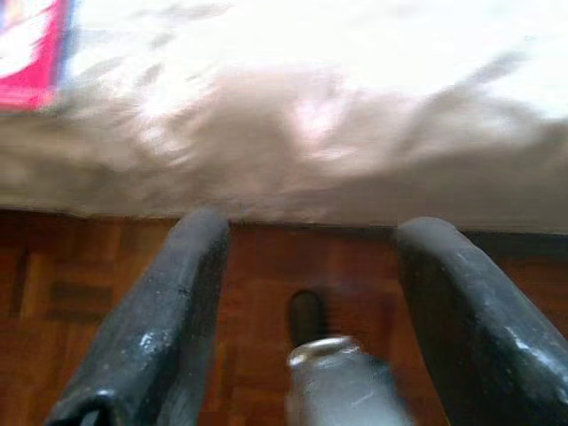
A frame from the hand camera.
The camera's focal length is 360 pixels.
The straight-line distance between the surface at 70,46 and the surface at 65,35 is 1.0 cm.
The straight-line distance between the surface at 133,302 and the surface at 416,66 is 25.4 cm.
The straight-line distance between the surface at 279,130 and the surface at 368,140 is 6.7 cm.
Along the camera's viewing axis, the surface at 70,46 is 28.3 cm out.
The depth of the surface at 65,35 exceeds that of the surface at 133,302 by 22.3 cm.
